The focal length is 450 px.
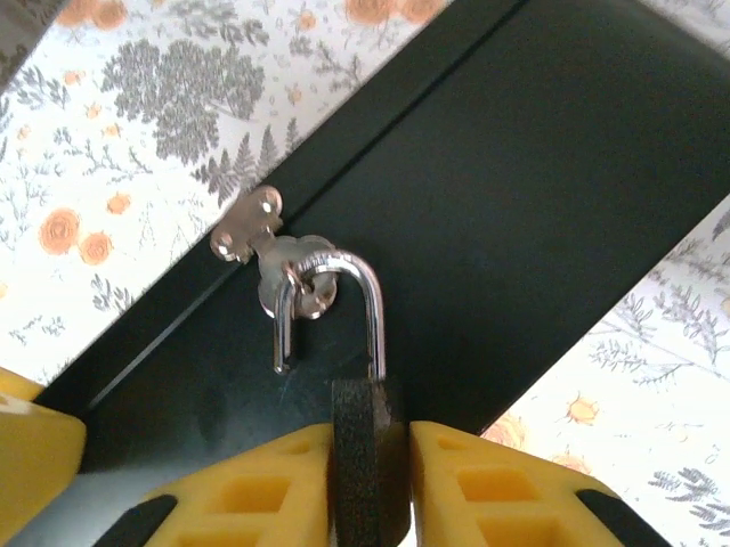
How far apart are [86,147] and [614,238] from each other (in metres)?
0.405

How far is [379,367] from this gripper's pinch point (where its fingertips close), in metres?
0.016

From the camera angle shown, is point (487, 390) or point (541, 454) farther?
point (541, 454)

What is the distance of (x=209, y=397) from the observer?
113 millimetres

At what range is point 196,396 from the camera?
0.372 ft

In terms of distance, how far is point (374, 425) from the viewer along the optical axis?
0.071 metres

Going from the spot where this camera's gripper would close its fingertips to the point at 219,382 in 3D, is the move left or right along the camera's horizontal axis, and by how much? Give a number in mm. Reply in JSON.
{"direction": "left", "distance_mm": 39}

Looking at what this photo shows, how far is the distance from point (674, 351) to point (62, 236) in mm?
436

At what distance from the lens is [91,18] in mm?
398

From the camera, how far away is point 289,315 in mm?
106

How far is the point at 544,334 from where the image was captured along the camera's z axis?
102 millimetres

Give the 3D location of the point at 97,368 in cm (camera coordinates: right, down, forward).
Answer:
(-7.3, 2.6, 11.9)

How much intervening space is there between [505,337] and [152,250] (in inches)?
11.87

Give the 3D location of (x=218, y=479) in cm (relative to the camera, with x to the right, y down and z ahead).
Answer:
(-2.3, 3.2, 6.8)

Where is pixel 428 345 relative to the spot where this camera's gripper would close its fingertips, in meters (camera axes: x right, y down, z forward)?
(0.013, -0.018, 0.012)

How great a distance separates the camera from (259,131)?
1.101ft

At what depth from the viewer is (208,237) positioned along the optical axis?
12.0 centimetres

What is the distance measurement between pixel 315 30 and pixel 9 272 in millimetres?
312

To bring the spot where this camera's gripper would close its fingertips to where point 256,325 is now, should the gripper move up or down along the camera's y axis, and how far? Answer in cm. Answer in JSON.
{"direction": "up", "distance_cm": 2.2}

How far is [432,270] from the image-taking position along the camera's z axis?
0.355 ft

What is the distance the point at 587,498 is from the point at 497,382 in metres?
0.041

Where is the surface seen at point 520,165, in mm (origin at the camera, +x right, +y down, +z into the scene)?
(38, -26, 109)

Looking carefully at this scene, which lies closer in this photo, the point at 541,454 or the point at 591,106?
the point at 591,106

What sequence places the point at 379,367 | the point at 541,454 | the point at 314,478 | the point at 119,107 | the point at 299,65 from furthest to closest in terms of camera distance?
the point at 119,107, the point at 299,65, the point at 541,454, the point at 379,367, the point at 314,478

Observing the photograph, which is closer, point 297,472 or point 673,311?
point 297,472

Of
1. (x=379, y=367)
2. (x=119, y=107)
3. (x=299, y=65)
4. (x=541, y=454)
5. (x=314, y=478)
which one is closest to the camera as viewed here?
(x=314, y=478)

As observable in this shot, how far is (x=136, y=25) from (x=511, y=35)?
39.4 centimetres
